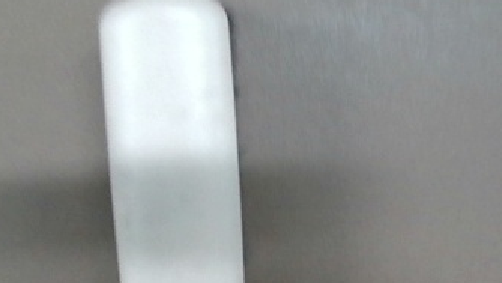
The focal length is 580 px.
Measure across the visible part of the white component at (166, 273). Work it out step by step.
Physical size ≈ 4.0 cm
Edges: (121, 277), (242, 269)
Size in pixels = √((242 − 121)² + (277 − 269)²) = 121 px
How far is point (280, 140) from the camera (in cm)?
21.6
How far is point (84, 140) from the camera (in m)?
0.22
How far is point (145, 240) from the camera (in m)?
0.18
